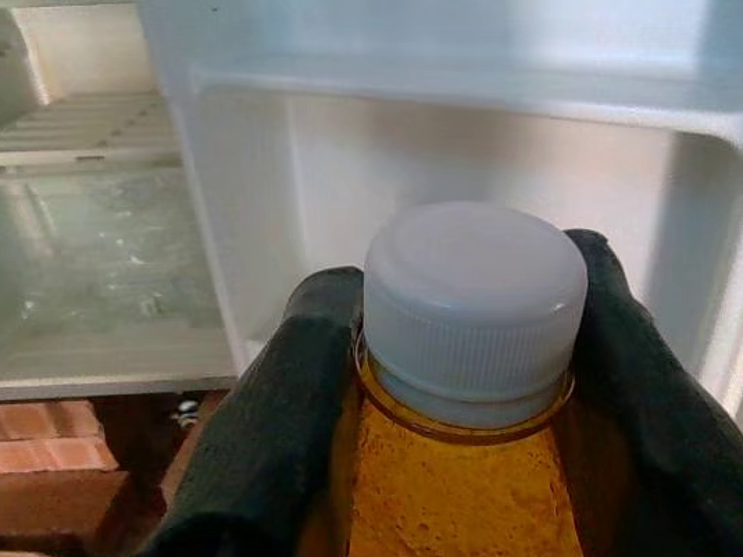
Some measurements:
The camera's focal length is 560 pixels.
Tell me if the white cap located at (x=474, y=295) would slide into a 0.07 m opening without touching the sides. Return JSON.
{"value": true}
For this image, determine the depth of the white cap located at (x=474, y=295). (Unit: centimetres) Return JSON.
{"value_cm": 6.3}
